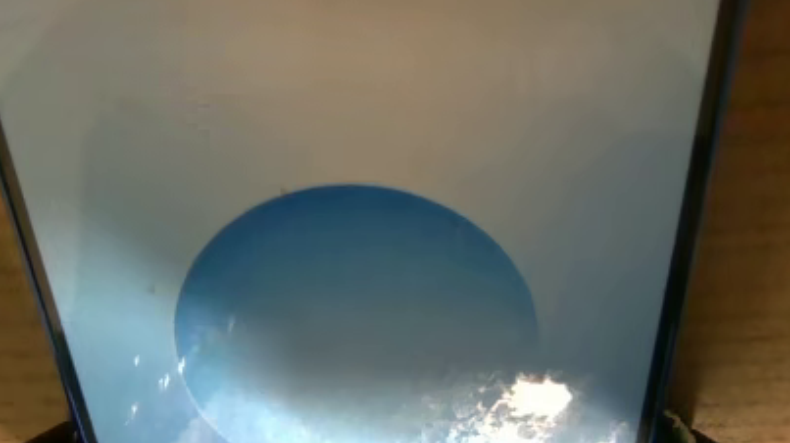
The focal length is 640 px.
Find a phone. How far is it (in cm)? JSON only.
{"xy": [349, 100], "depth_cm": 6.4}
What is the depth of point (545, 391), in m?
0.079
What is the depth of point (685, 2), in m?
0.060
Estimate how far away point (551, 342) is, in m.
0.076
